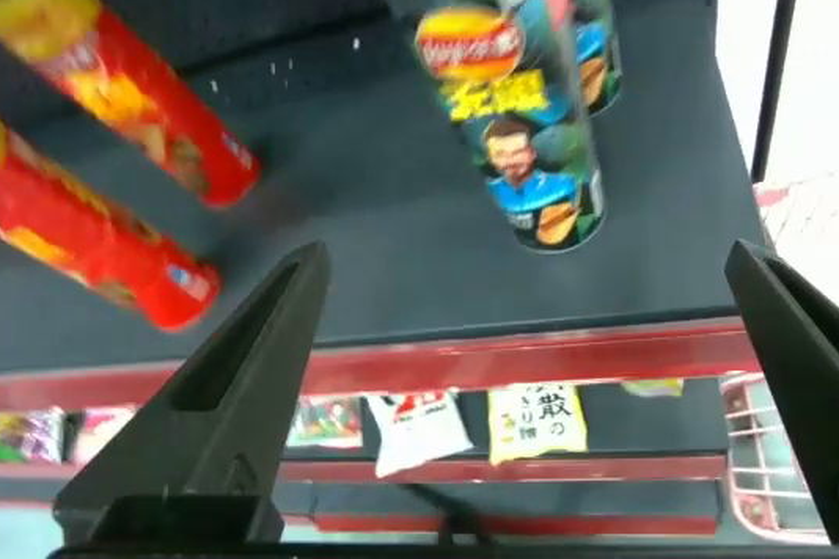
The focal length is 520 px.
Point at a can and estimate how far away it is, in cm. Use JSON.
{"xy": [57, 30], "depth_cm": 34.0}
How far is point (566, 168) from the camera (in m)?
0.287
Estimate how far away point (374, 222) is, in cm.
41.6
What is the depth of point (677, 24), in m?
0.430
